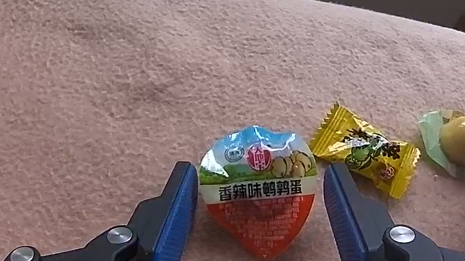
### width of the orange quail-egg pack at column 259, row 202 (m)?
0.04 m.

### What's the z-distance of the orange quail-egg pack at column 259, row 202 from the camera (m)?
0.11 m.

